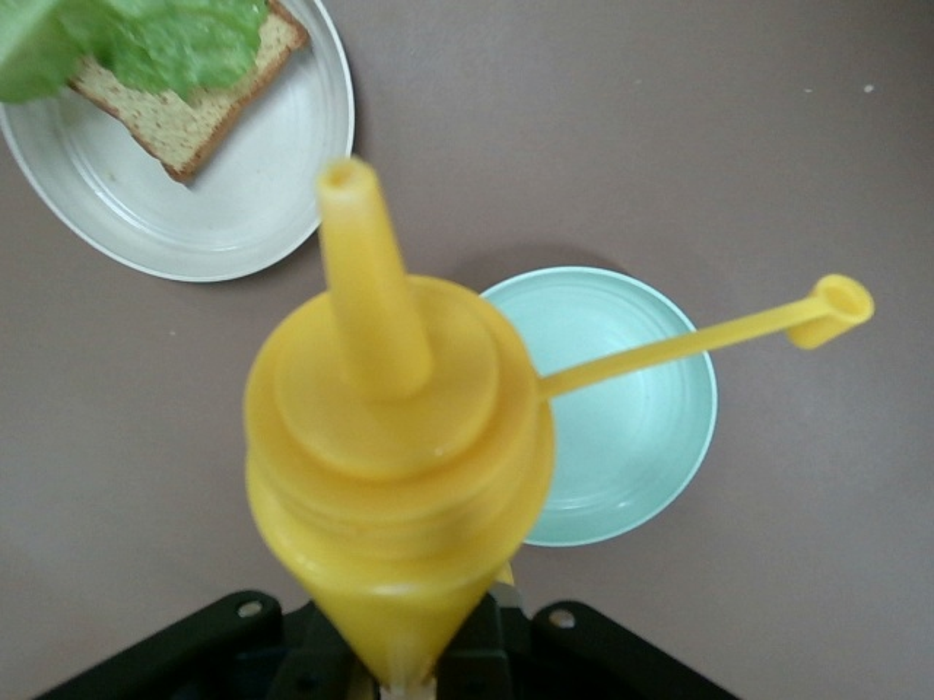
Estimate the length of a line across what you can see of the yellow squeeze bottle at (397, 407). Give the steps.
Physical span ≈ 5.1 cm
Endpoints: (260, 530), (501, 316)
Span in the image = √((501 − 260)² + (530 − 316)²) = 322 px
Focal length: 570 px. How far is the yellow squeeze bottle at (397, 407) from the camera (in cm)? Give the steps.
Depth = focal length × physical span ÷ span in the image = 570 × 5.1 ÷ 322 = 9.0 cm
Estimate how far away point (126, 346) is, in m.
0.383
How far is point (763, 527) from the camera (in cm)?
42.6
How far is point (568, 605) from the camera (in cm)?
11.1
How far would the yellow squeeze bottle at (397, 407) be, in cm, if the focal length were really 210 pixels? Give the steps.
Depth = focal length × physical span ÷ span in the image = 210 × 5.1 ÷ 322 = 3.3 cm
